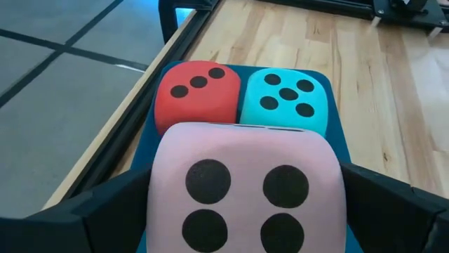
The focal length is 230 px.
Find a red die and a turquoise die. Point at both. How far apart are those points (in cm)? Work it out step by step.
Red die: at (196, 95), depth: about 21.1 cm
Turquoise die: at (287, 98), depth: about 21.2 cm
Gap in the image plane: about 8.4 cm
Depth gap = 21.2 - 21.1 = 0.1 cm
Straight-line distance = sqrt(gap in the image plane^2 + depth gap^2) = sqrt(8.4^2 + 0.1^2) = 8.4 cm
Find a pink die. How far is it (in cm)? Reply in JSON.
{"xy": [247, 190], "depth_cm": 8.2}
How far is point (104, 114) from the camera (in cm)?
136.7
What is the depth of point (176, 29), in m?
0.442
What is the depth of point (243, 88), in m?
0.238
